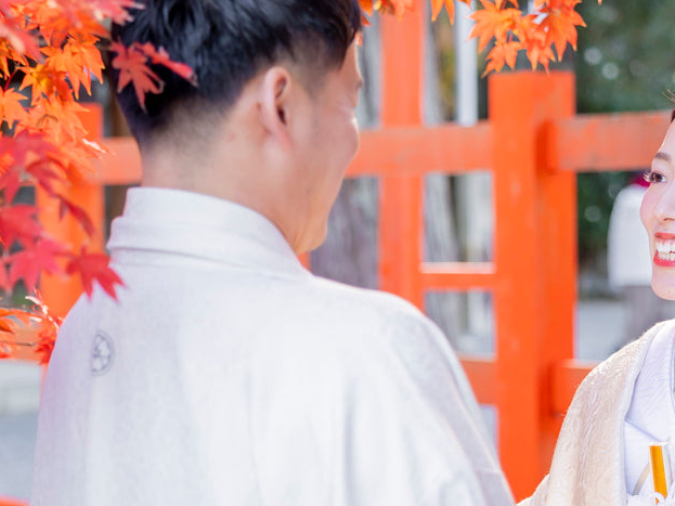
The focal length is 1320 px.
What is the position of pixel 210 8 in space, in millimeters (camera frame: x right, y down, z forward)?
(-121, -233, 1249)

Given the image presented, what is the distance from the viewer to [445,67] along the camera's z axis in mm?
13657

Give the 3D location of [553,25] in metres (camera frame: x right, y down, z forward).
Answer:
(0.35, -0.37, 2.16)

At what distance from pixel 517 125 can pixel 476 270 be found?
84.2 inches

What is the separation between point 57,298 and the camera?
163 inches

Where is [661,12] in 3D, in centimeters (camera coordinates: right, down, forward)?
(315, -234, 1280)

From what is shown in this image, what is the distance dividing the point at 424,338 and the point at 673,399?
90 cm

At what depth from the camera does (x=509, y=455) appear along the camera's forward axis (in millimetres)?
3299

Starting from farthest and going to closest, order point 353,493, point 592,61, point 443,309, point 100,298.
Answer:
point 592,61 > point 443,309 > point 100,298 > point 353,493

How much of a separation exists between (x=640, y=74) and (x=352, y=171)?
10.2 m

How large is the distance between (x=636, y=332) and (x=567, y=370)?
4.57 metres

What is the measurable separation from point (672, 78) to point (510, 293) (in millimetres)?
10401

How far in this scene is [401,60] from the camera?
4999 millimetres

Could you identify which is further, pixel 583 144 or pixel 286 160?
pixel 583 144

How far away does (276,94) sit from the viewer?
49.2 inches

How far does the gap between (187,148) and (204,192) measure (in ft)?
0.16

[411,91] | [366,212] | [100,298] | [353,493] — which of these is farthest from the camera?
[366,212]

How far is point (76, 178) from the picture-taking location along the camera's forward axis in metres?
1.74

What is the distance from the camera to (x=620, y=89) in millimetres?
13437

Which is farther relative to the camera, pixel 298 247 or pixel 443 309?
pixel 443 309

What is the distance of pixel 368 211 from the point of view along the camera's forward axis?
21.2 feet

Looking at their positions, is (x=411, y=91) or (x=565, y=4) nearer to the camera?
(x=565, y=4)

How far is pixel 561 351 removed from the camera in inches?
132
